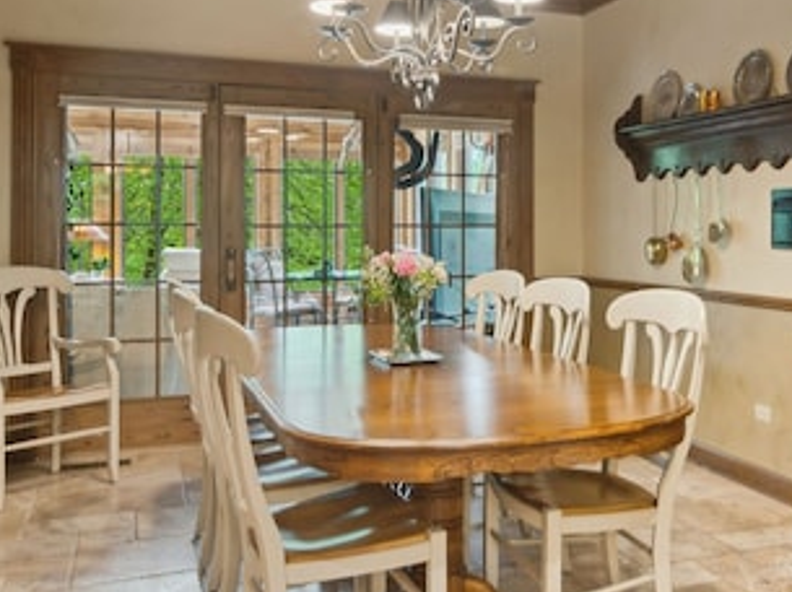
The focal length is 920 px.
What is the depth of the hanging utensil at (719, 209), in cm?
464.5
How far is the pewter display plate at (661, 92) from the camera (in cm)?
507.4
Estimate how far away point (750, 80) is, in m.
4.324
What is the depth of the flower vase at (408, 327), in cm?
325.9
